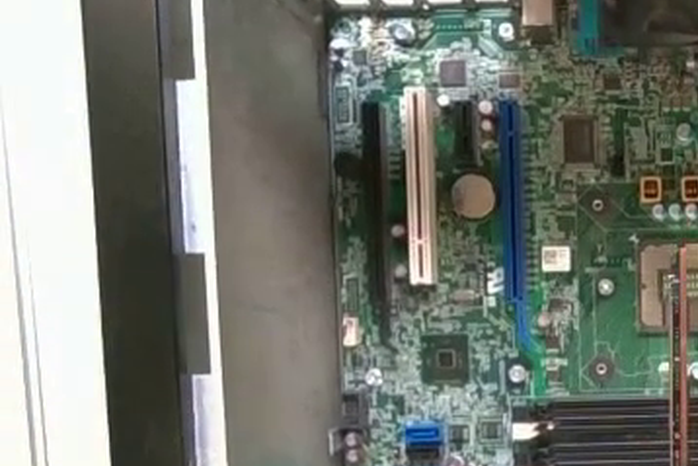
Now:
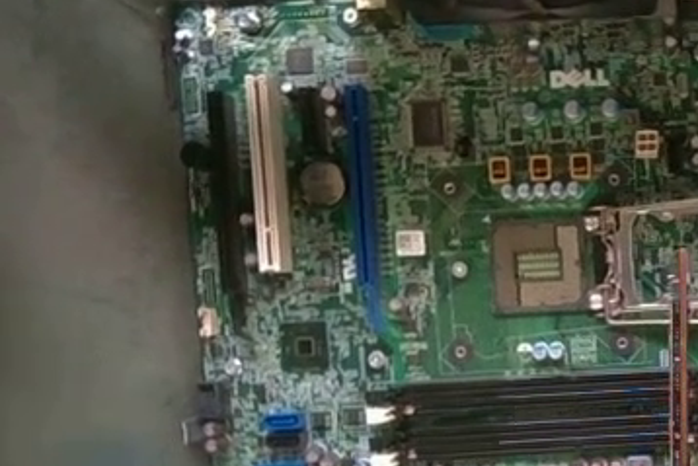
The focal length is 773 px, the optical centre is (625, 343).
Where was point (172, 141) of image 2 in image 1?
[325, 150]
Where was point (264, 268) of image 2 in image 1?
[415, 280]
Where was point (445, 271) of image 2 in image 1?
[590, 288]
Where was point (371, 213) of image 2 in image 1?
[520, 228]
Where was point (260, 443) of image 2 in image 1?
[397, 454]
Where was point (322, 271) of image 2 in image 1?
[466, 284]
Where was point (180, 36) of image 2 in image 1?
[335, 45]
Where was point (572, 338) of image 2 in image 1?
out of view
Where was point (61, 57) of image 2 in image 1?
[250, 68]
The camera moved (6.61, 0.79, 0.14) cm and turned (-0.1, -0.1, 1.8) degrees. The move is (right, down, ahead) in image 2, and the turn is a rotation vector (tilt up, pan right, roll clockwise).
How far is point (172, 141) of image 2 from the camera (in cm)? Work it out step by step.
Same point in image 1: (325, 150)
Lens distortion: small
Corrected for the turn = (325, 150) rotated by (0.1, 0.1, -1.8) degrees = (320, 158)
Parallax in x = 320 − 172 = 148 px
Pixels from centre = 320 − 625 = -305 px
Depth = (focal length × move right − pixels from centre × move ahead) / parallax = (773 × 6.61 − (-305) × 0.14) / 148 = (5109.53 − (-42.7)) / 148 = 5152.23 / 148 = 34.8 cm
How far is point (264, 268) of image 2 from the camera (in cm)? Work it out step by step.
Same point in image 1: (415, 280)
Lens distortion: small
Corrected for the turn = (415, 280) rotated by (0.1, 0.1, -1.8) degrees = (415, 285)
Parallax in x = 415 − 264 = 151 px
Pixels from centre = 415 − 625 = -210 px
Depth = (focal length × move right − pixels from centre × move ahead) / parallax = (773 × 6.61 − (-210) × 0.14) / 151 = (5109.53 − (-29.4)) / 151 = 5138.93 / 151 = 34.0 cm
